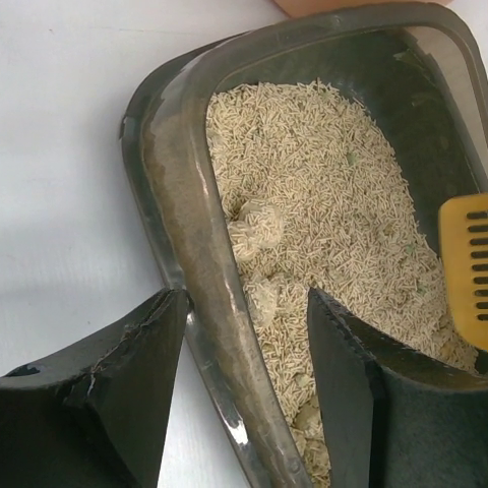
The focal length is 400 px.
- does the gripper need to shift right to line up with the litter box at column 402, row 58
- Yes
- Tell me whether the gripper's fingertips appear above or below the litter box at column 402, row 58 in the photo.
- Below
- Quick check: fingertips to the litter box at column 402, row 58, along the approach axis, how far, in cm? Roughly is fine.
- 23 cm
